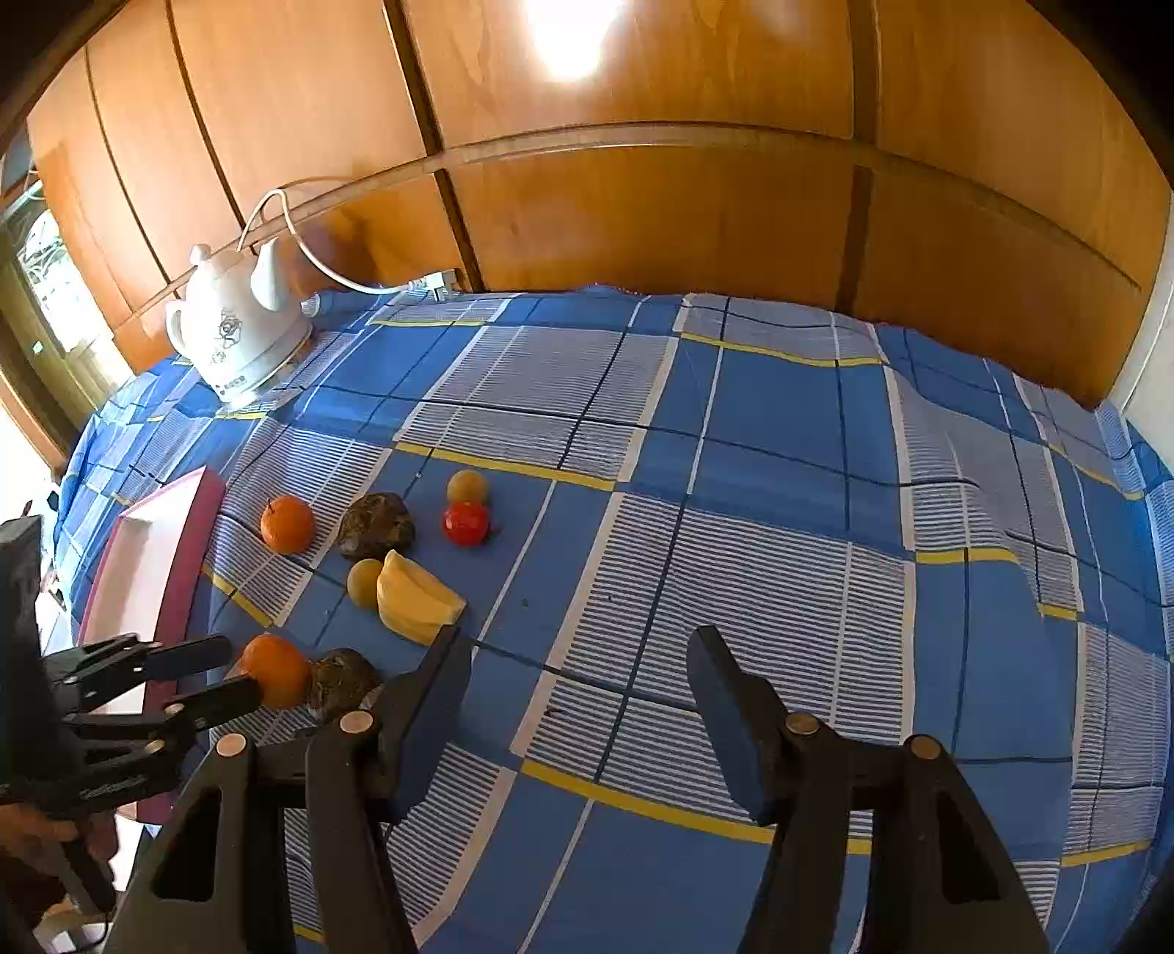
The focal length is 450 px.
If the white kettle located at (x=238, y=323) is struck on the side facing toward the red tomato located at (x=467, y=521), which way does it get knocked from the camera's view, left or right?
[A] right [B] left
B
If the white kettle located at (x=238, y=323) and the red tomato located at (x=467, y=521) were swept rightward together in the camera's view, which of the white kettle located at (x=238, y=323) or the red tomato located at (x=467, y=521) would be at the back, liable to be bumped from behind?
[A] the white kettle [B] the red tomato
A
